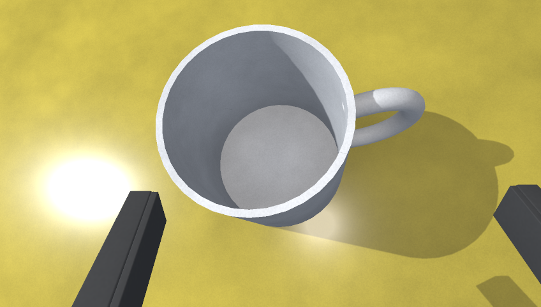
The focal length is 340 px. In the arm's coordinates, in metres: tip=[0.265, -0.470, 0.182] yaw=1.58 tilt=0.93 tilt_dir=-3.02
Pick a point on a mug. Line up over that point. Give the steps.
Mug: at (268, 124)
Spot straight below the gripper: (327, 225)
Offset right in the picture ≈ -0.034 m
Offset up in the picture ≈ 0.065 m
Picture right, in the arm's axes = (cos(yaw), sin(yaw)) = (cos(1.58), sin(1.58)) = (-0.009, 1.000)
Picture up, in the arm's axes = (-sin(yaw), cos(yaw)) = (-1.000, -0.009)
Move = offset right * picture right + offset up * picture up = -0.034 * (-0.009, 1.000) + 0.065 * (-1.000, -0.009) = (-0.065, -0.035) m
New position = tip + move = (0.265, -0.470) + (-0.065, -0.035) = (0.200, -0.505) m
Length of the move = sqrt((-0.065)^2 + (-0.035)^2) = 0.074 m
Already lined up (within 0.02 m)? 0.074 >= 0.02, so no
